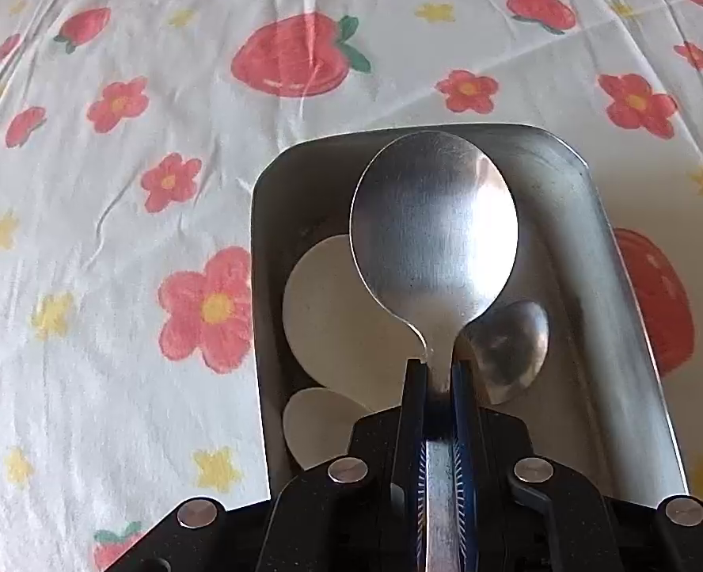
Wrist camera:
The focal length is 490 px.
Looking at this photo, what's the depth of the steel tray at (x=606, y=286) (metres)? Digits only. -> 0.15
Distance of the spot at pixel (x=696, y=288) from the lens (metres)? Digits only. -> 0.19
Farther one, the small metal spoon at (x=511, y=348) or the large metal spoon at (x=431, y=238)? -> small metal spoon
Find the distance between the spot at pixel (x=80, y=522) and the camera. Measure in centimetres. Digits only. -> 17
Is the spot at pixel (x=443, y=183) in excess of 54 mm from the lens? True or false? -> true
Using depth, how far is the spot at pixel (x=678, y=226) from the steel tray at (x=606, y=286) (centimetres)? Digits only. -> 10
